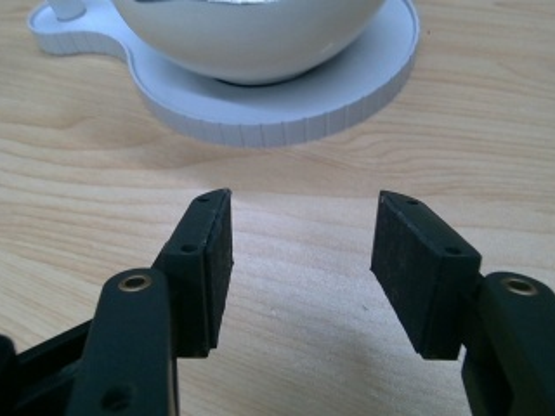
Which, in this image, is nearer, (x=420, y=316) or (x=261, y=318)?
(x=420, y=316)

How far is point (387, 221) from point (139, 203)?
119mm

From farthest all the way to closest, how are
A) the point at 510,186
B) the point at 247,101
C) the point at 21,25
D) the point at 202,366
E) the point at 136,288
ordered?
the point at 21,25
the point at 247,101
the point at 510,186
the point at 202,366
the point at 136,288

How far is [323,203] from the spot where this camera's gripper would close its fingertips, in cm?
5.3

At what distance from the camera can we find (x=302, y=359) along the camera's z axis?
128 millimetres

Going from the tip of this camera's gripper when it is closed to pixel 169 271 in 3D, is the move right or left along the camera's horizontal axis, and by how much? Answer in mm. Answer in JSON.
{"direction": "left", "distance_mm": 29}

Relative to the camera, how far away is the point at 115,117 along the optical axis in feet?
0.69

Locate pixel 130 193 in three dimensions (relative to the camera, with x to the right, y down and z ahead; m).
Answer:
(-0.069, -0.007, 0.177)

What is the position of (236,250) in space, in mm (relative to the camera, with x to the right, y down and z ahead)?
(-17, 17, 155)

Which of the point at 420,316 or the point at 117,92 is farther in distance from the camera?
the point at 117,92

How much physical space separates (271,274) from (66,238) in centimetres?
9.4

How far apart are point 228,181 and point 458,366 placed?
11.7 centimetres

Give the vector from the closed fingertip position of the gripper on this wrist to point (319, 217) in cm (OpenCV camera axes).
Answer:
(1.0, -0.2, 4.7)

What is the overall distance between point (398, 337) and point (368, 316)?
0.039ft

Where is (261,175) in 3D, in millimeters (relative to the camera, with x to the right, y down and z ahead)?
(-8, -15, 175)

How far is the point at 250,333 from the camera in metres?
0.14

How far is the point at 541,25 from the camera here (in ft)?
0.72

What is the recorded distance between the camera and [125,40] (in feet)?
0.75

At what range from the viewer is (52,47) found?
0.25 metres

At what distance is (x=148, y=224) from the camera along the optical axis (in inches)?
6.55

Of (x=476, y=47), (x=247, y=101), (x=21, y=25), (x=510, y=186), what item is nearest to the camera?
(x=510, y=186)

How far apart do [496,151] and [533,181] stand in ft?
0.07

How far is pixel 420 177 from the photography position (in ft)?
0.55

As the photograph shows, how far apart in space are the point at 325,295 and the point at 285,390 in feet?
0.12

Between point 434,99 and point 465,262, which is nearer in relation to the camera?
point 465,262

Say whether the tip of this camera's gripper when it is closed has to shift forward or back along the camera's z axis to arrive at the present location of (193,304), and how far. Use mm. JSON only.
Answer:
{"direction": "back", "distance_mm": 36}

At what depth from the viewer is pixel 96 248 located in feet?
0.53
